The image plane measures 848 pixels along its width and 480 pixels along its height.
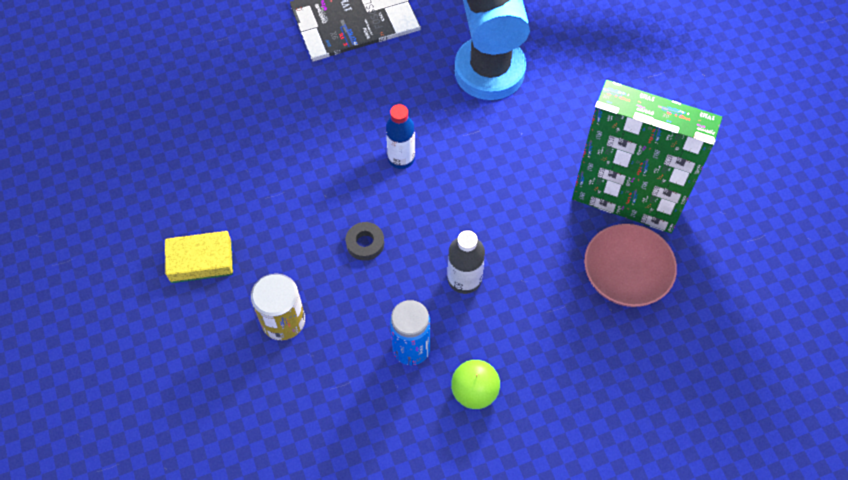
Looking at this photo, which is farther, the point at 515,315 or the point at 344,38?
the point at 344,38

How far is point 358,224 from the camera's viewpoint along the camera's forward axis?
65.30 inches

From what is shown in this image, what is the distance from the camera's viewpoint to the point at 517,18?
1623mm

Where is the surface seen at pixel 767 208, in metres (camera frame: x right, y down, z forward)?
(0.614, -0.056, 1.691)

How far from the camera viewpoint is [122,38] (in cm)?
188.2

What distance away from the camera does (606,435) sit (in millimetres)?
1498

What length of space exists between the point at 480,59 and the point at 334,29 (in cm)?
32.0

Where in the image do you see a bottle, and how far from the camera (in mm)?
[465, 263], 1524 mm

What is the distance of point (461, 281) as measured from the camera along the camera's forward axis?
1.574 m

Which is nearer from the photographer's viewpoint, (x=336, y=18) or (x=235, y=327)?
(x=235, y=327)

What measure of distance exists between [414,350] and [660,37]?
0.844 meters

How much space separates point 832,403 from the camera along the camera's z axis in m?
1.521

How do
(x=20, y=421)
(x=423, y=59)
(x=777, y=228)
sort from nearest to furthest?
1. (x=20, y=421)
2. (x=777, y=228)
3. (x=423, y=59)

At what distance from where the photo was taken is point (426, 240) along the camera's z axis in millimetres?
1665

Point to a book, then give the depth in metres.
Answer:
[351,23], 1.883 metres

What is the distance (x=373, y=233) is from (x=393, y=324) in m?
0.250

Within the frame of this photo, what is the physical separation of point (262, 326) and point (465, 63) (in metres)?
0.641

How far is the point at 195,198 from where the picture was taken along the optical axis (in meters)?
1.708

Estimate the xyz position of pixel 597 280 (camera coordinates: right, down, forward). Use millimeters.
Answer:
(296, 69, 1611)
